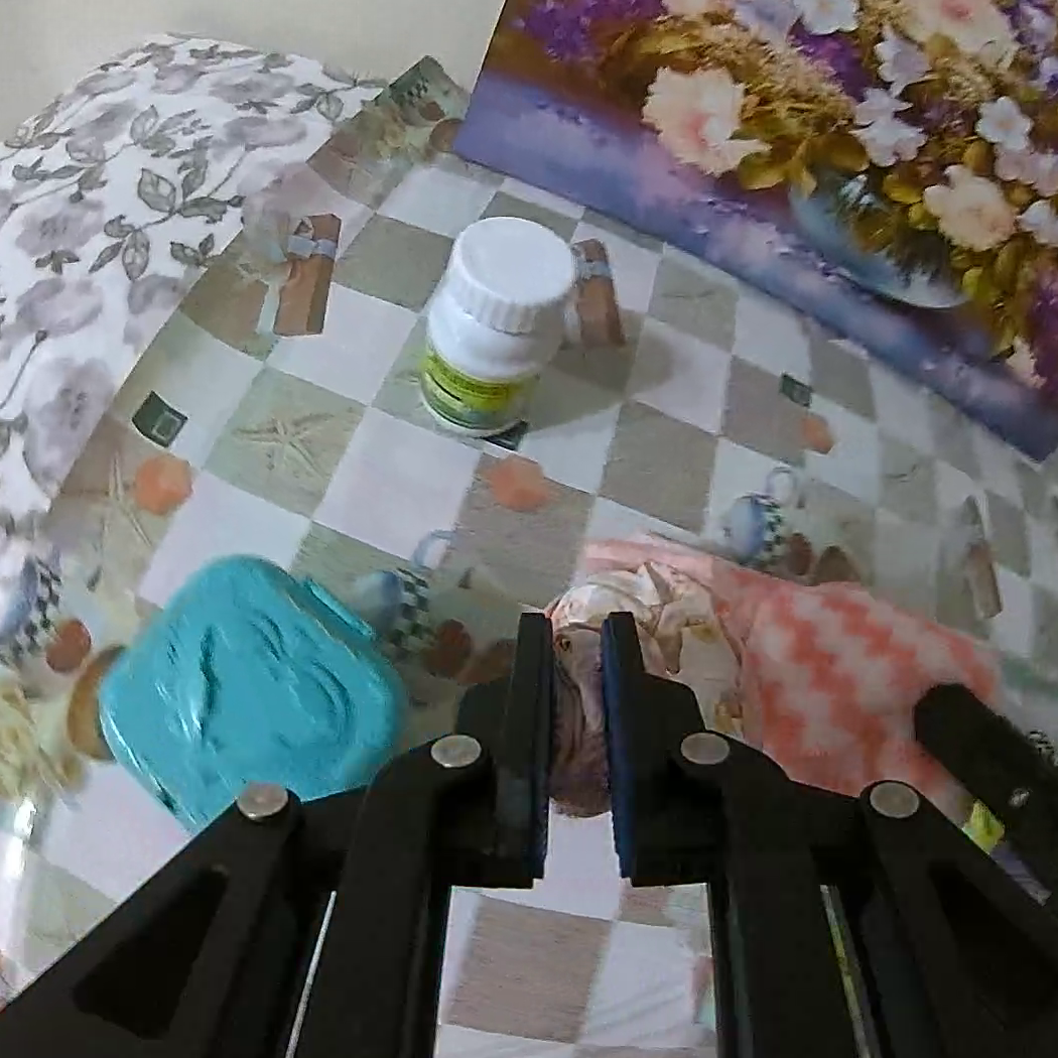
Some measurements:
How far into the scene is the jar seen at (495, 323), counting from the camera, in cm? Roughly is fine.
24
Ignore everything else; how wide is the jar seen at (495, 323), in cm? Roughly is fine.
6
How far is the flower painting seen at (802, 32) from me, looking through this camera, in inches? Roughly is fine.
12
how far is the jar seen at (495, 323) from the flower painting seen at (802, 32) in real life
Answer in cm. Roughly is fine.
29
